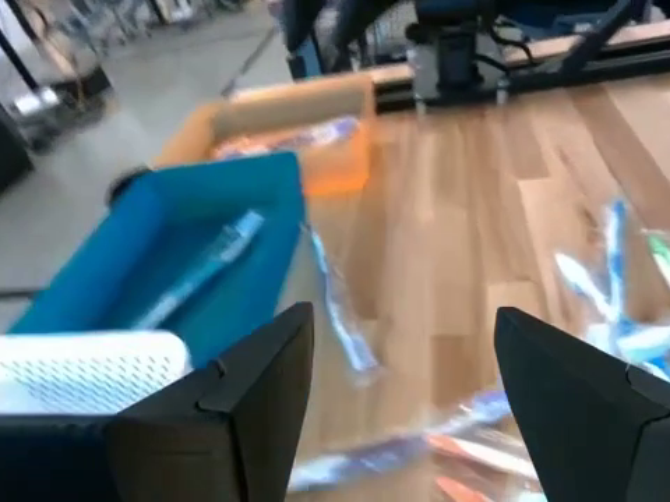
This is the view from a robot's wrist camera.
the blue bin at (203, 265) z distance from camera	45 centimeters.
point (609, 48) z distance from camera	59 centimeters.
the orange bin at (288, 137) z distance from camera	62 centimeters.
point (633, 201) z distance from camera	39 centimeters.
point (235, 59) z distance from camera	423 centimeters.
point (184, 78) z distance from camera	411 centimeters.
